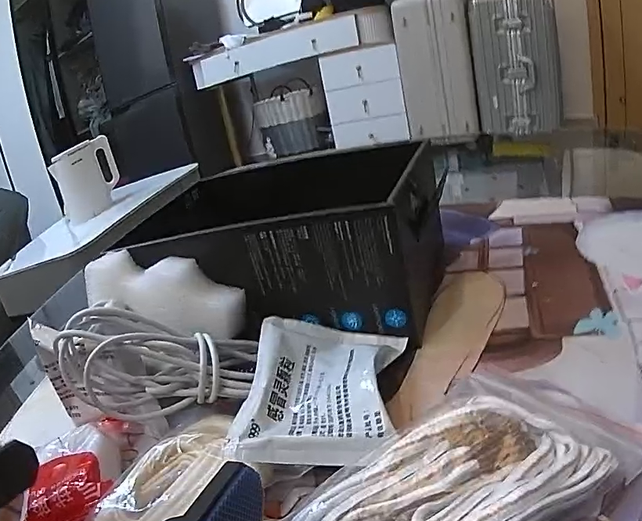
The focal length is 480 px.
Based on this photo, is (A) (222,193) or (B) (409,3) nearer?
(A) (222,193)

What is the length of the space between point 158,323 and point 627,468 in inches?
7.87

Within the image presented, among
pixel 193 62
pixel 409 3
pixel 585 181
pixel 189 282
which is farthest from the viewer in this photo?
pixel 193 62

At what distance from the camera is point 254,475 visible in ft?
0.342

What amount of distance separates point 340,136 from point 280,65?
43.5 centimetres

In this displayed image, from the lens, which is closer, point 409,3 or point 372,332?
point 372,332

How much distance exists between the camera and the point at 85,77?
8.334 feet

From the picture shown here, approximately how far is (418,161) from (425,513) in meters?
0.185

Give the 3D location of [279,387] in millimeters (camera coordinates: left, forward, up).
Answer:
(18, 193, -51)

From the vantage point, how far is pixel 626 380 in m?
0.166

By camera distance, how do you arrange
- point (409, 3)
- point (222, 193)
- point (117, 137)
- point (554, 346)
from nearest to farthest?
1. point (554, 346)
2. point (222, 193)
3. point (409, 3)
4. point (117, 137)

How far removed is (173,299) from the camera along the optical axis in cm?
22.3

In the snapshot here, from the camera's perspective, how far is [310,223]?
0.213 metres

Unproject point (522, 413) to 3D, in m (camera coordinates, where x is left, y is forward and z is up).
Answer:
(-0.067, 0.145, -0.051)

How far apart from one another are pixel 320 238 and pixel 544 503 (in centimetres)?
14.2

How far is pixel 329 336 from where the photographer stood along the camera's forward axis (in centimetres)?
22.7

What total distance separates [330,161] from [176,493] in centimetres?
22.8

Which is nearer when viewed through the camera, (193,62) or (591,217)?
(591,217)

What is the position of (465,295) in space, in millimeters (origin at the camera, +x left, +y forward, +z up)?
(-79, 256, -19)

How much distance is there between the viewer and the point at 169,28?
7.006 ft

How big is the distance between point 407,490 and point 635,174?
1.313ft

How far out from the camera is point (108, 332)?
0.204 metres

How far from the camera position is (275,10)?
7.435 feet
